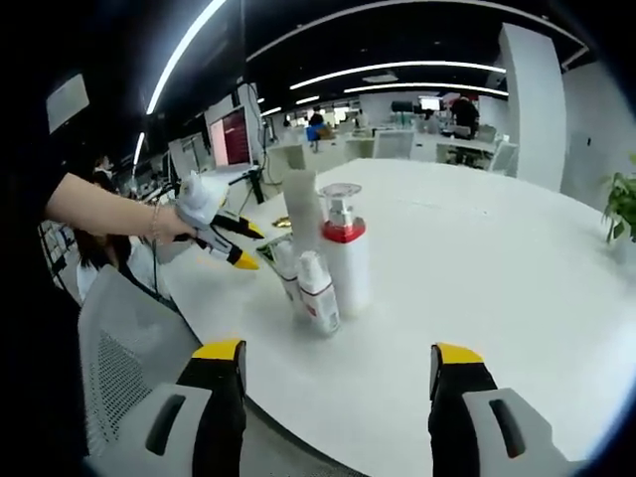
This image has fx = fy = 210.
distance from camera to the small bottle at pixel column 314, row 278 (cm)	20
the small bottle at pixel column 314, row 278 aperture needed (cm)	3
